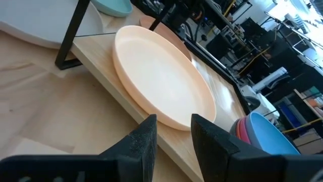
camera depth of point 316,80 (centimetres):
336.8
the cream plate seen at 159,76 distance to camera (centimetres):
24.0
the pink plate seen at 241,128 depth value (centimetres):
21.7
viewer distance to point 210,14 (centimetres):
94.5
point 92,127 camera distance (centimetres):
17.7
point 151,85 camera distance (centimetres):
20.9
